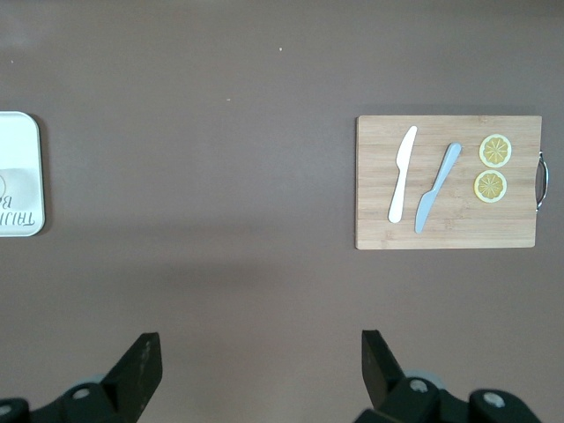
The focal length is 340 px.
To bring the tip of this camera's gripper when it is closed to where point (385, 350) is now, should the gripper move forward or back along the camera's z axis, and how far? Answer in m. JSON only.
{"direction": "back", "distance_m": 0.036}

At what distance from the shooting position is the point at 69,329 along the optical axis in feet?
2.072

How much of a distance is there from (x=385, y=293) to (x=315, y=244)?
16.1cm

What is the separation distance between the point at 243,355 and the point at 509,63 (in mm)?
720

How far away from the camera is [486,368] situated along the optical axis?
2.126 feet

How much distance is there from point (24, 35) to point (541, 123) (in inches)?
36.70

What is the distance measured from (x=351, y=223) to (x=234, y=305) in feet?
0.862

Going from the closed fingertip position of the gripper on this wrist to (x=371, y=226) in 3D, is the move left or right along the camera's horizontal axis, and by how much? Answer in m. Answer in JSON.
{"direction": "right", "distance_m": 0.168}

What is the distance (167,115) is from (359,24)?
376mm

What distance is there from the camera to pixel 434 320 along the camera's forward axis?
639 millimetres

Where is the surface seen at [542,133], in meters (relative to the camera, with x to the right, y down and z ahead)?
(0.470, -0.145, 0.615)

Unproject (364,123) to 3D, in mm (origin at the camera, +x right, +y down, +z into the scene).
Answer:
(140, -156, 596)

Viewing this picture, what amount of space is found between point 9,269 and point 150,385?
2.183 ft

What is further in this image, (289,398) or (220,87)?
(289,398)

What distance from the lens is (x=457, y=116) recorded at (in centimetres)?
59.7

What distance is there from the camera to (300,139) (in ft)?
2.005

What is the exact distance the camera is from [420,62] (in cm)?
60.3

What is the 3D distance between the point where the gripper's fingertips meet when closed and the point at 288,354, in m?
0.521

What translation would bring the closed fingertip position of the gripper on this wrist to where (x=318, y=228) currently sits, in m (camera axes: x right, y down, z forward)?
(0.074, -0.031, 0.460)

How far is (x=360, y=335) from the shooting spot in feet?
2.100

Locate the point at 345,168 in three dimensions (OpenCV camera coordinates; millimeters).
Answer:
(110, -80, 616)

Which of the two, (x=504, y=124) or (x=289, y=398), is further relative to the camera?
(x=289, y=398)

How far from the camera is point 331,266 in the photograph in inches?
24.78

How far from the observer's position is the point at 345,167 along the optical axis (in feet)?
2.021
